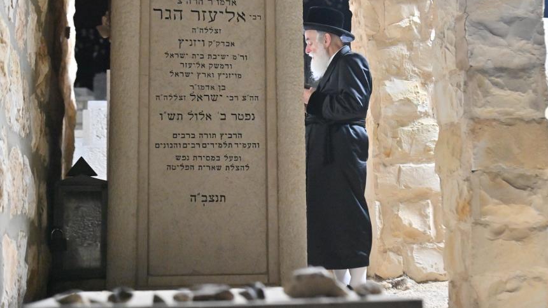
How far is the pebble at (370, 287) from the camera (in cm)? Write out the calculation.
Opposite edges: (353, 289), (383, 286)
Actual span ≈ 6.2 cm
Span in the image = √((383 - 353)² + (289 - 286)²) = 30 px
Focal length ≈ 990 px
Depth = focal length · actual span / span in the image = 990 · 6.2 / 30 = 204.6 cm
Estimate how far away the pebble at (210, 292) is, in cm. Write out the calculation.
Opposite edges: (192, 294), (233, 293)
Actual span ≈ 8.4 cm
Span in the image = √((233 - 192)² + (294 - 293)²) = 41 px
Depth = focal length · actual span / span in the image = 990 · 8.4 / 41 = 202.8 cm
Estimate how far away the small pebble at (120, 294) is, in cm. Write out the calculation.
Opposite edges: (108, 296), (133, 295)
Actual span ≈ 5.1 cm
Span in the image = √((133 - 108)² + (296 - 295)²) = 25 px
Depth = focal length · actual span / span in the image = 990 · 5.1 / 25 = 202.0 cm
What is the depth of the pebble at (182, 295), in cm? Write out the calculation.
Opposite edges: (172, 296), (192, 295)
Actual span ≈ 4.1 cm
Span in the image = √((192 - 172)² + (296 - 295)²) = 20 px
Depth = focal length · actual span / span in the image = 990 · 4.1 / 20 = 202.9 cm
